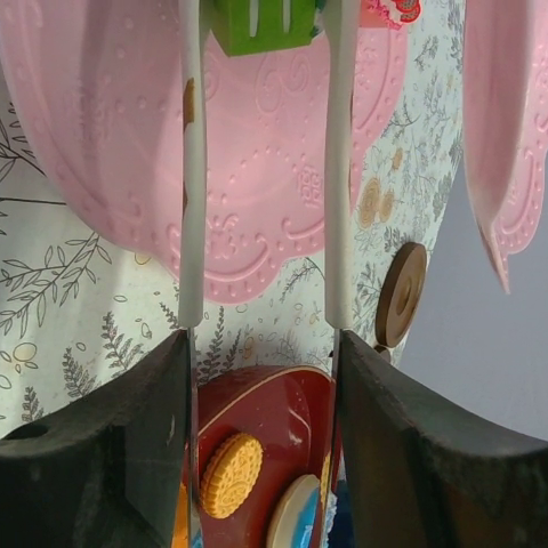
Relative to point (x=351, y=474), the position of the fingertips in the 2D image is higher.
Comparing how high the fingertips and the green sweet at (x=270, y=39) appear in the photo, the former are lower.
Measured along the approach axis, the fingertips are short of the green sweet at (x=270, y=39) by 0.07 m.
